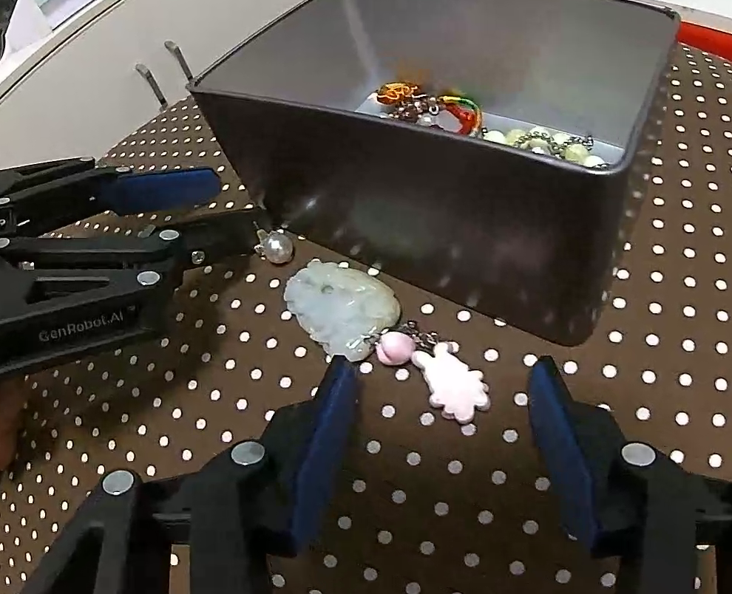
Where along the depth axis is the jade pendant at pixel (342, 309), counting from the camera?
Approximately 15 cm.
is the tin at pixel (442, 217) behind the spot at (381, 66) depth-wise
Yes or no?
no
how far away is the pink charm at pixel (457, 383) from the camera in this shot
Somewhere near 12 cm.
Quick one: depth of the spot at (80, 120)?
Its depth is about 59 cm.
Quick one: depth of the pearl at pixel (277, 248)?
17 cm from the camera.
